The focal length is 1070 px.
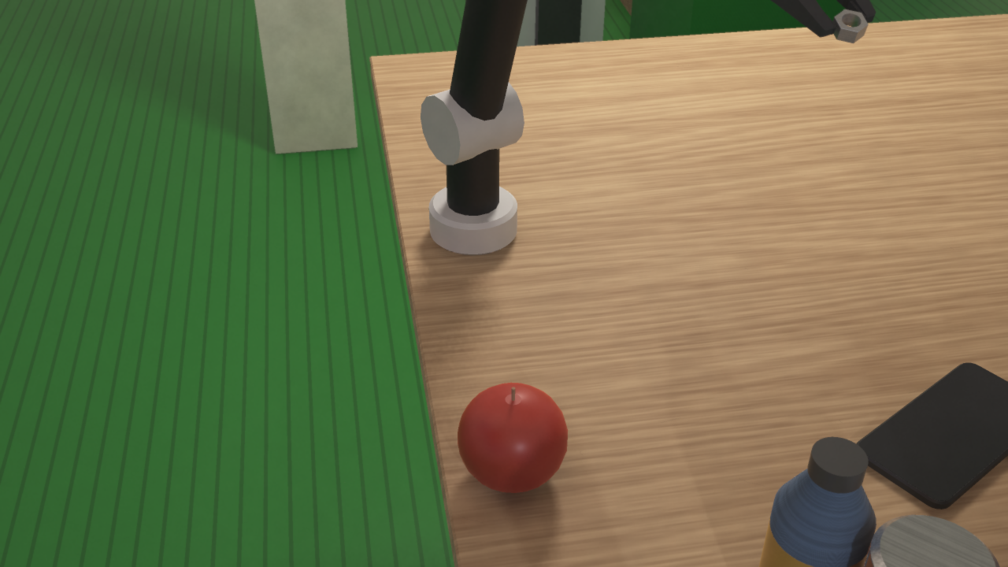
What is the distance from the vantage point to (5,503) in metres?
1.687

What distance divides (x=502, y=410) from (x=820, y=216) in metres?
0.478

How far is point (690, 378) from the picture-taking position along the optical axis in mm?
853

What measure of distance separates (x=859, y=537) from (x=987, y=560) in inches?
2.52

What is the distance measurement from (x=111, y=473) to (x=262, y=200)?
2.789 ft

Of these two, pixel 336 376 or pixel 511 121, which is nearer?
pixel 511 121

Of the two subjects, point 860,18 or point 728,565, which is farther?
point 728,565

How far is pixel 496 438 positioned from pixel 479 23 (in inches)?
13.26

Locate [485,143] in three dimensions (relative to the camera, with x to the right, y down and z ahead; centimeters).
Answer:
(-1.6, -12.2, 93.1)

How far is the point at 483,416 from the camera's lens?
2.364 ft

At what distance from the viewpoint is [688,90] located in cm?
126.9

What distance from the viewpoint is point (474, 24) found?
848 millimetres

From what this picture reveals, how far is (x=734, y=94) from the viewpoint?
1.263 metres

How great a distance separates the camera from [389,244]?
89.79 inches

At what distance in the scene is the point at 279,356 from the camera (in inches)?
77.98

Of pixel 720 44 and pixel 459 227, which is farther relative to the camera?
pixel 720 44

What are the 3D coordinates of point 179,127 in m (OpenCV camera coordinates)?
(-0.822, -0.396, 2.702)
